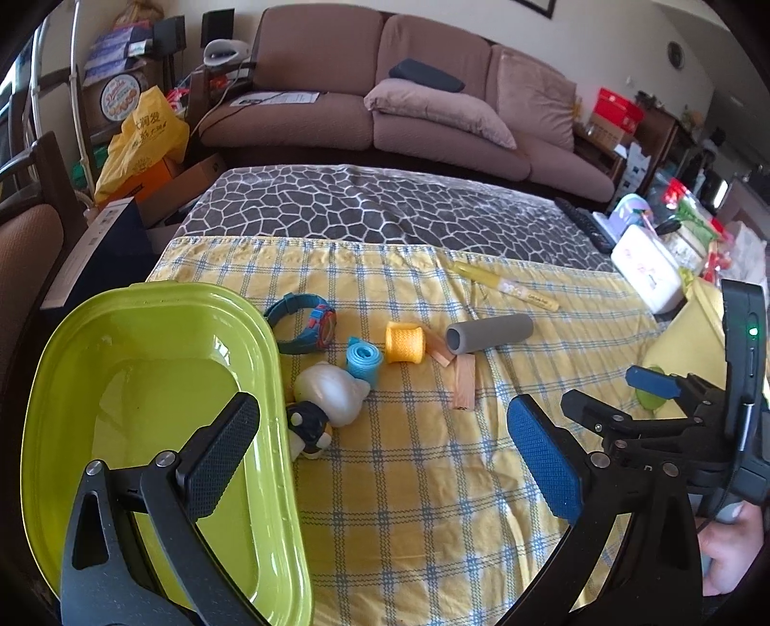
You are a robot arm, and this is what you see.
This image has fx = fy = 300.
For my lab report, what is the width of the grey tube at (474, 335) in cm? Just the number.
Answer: 2.7
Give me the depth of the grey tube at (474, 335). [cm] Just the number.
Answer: 24.2
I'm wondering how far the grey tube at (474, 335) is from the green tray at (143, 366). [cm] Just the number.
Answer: 28.7
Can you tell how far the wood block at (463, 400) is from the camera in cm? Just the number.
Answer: 22.5
